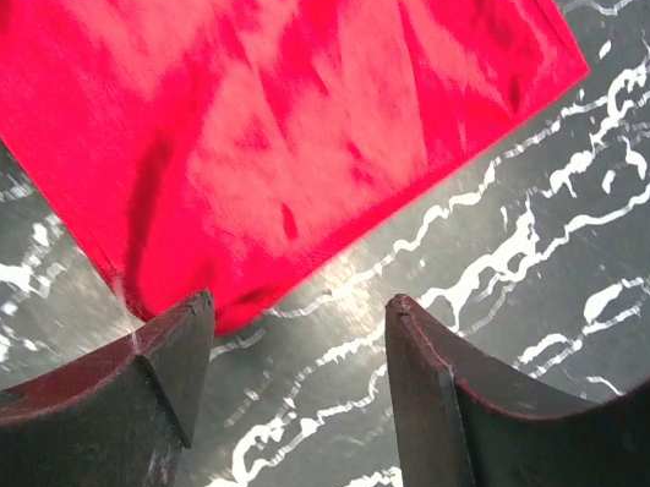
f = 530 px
Depth to point (628, 88), please. I need it in inches. Digits only.
11.1

Depth reading at point (50, 86) (inches)? Digits only.
8.7

Is point (591, 189) farther from the camera than point (553, 400), or is it the other way around?
point (591, 189)

